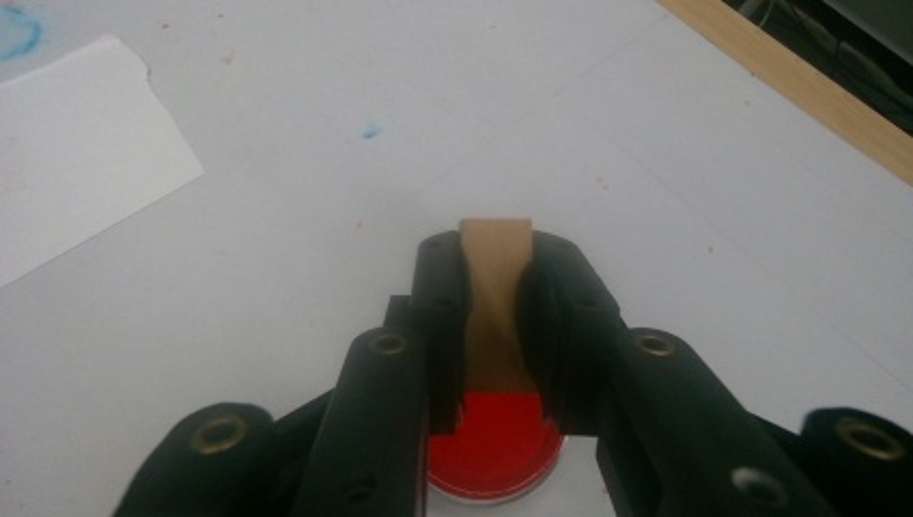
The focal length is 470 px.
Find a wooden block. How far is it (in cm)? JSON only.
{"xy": [496, 240], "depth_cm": 9.8}
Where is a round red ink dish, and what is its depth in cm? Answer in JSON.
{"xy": [492, 462], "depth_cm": 18.6}
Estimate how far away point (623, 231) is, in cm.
26.6
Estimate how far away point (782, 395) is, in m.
0.24
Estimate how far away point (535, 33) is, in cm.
32.6
